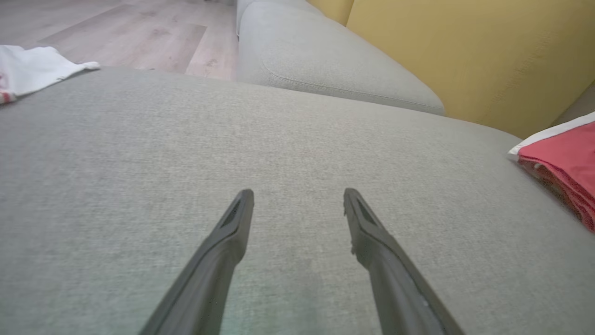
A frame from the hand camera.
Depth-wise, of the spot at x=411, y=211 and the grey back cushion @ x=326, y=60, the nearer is the spot at x=411, y=211.
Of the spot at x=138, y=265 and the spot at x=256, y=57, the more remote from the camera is the spot at x=256, y=57.
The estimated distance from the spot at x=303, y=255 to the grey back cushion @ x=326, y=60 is 0.550 metres.
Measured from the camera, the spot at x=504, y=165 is 0.301 metres away.
